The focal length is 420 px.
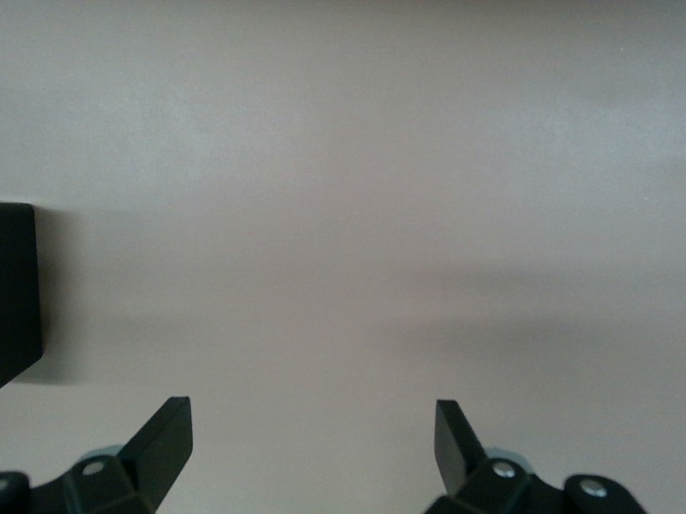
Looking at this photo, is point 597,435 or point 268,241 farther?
point 597,435

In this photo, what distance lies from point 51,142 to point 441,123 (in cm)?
50.3

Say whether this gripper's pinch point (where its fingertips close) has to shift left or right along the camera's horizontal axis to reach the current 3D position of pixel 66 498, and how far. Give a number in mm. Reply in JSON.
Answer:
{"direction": "left", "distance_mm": 54}

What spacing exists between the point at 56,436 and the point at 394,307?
53.2cm

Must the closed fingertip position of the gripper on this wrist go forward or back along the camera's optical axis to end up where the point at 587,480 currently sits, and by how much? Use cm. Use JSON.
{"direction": "back", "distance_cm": 6.6}

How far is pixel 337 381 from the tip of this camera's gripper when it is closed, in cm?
44.2

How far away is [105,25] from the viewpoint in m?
0.51

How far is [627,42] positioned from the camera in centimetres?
51.2

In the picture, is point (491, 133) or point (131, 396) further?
point (131, 396)

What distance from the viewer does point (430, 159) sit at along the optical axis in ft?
1.76

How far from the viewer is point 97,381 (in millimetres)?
590

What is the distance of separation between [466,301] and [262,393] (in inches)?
12.48

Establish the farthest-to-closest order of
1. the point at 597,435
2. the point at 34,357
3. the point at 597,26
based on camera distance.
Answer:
1. the point at 597,435
2. the point at 34,357
3. the point at 597,26

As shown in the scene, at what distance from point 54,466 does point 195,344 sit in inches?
11.62

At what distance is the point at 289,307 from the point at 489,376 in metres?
0.30

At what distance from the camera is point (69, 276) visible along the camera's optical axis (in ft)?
1.85

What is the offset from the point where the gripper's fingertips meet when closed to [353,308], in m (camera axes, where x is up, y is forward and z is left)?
(-0.009, 0.407, -0.021)

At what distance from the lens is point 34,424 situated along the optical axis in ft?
1.97

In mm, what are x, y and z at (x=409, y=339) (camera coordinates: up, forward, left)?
(-114, 579, -90)

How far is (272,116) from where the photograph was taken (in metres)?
0.53

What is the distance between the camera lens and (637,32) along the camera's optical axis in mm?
510

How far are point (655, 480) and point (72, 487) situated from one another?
78.9 centimetres

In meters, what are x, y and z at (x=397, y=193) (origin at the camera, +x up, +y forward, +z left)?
(0.086, 0.544, -0.067)

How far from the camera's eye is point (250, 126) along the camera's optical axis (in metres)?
0.53

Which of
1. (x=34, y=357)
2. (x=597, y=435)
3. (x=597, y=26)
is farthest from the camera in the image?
(x=597, y=435)

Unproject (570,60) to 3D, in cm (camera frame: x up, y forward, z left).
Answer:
(24.9, 51.5, -28.2)

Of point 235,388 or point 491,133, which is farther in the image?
point 235,388
